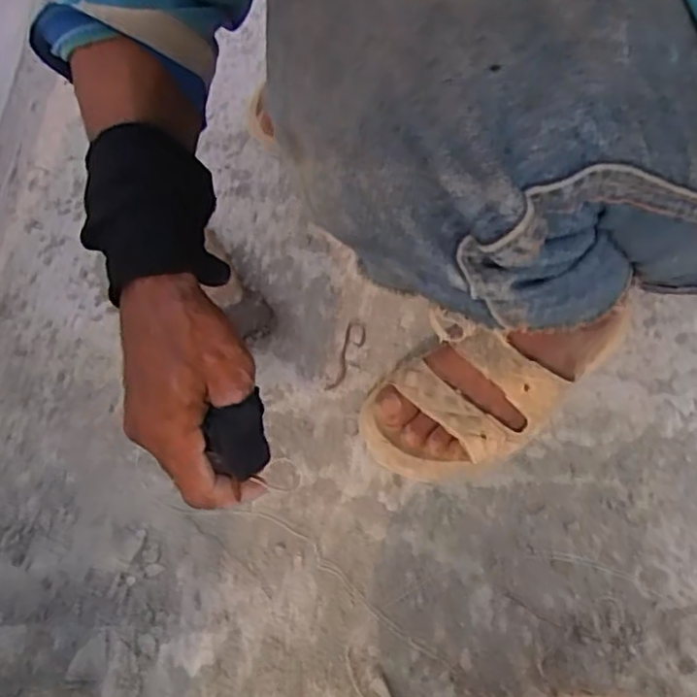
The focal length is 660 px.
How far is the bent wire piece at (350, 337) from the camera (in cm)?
58.9
